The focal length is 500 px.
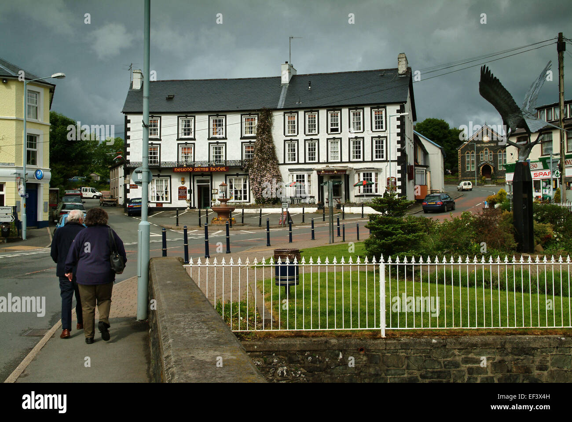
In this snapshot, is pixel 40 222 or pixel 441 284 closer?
pixel 441 284

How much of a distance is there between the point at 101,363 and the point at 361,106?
42.1m

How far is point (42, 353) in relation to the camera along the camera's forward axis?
672 centimetres

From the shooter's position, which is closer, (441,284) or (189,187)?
(441,284)

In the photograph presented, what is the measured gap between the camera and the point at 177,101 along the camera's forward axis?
4894 centimetres

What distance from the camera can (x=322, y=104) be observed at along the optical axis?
4656 cm

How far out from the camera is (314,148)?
4688 centimetres

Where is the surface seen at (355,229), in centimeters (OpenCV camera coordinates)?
(369, 100, 2642)

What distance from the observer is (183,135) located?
158ft

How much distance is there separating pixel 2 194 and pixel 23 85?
22.6ft

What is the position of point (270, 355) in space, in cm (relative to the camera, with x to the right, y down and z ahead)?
(-23, 212, 732)

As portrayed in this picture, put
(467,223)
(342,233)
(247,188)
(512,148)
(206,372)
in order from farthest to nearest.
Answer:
(512,148), (247,188), (342,233), (467,223), (206,372)

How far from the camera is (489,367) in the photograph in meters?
7.68

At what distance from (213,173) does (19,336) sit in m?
40.4

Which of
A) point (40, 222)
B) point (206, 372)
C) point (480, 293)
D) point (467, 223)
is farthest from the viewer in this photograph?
point (40, 222)

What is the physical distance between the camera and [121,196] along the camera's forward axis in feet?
205

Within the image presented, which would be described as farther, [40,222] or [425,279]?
[40,222]

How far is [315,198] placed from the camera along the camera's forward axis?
151ft

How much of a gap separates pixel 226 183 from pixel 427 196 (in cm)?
1903

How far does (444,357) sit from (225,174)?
41368mm

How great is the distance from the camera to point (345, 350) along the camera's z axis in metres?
7.43

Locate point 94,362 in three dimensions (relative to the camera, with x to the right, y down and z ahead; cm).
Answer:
(-240, 190, 626)

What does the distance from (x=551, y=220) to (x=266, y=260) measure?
10.8 meters
